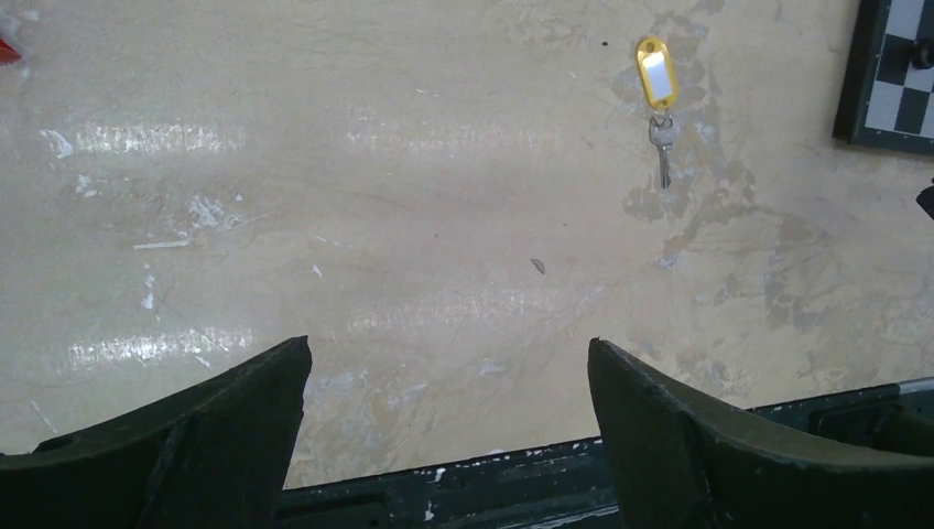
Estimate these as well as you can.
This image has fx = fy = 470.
<question>Pulling the thin metal key at pixel (x=663, y=131) toward the side edge of the photo it's closest to: left or right?</question>
<answer>right</answer>
<question>Relative to the thin metal key at pixel (x=663, y=131), does the gripper go toward or away from it when sliding slightly left in the camera's view?</question>
<answer>away from</answer>
